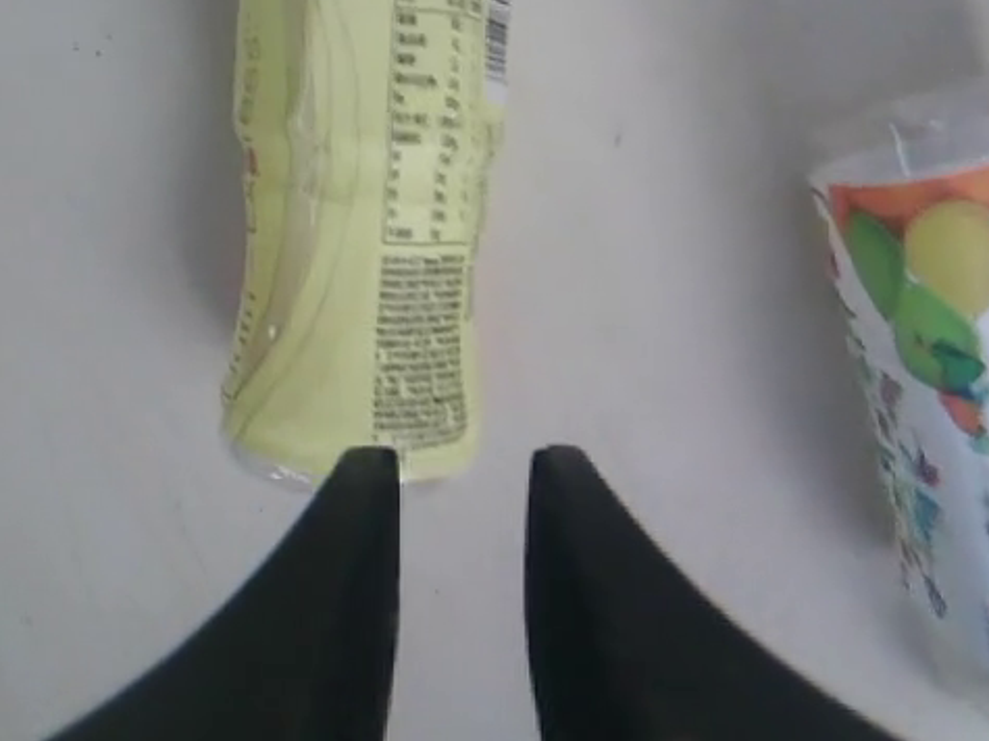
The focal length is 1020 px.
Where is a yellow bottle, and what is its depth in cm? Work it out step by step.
Location: (361, 155)
Opposite edges: (236, 126), (498, 135)
Size in pixels = √((498 − 236)² + (135 − 126)²) = 262 px
Real size ≈ 5.9 cm
Distance from the camera = focal length × real size / size in pixels = 1020 × 5.9 / 262 = 23.0 cm
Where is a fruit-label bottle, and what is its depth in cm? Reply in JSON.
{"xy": [973, 406], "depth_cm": 22.0}
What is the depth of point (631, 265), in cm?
28.0
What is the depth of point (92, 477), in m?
0.293
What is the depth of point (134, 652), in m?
0.298
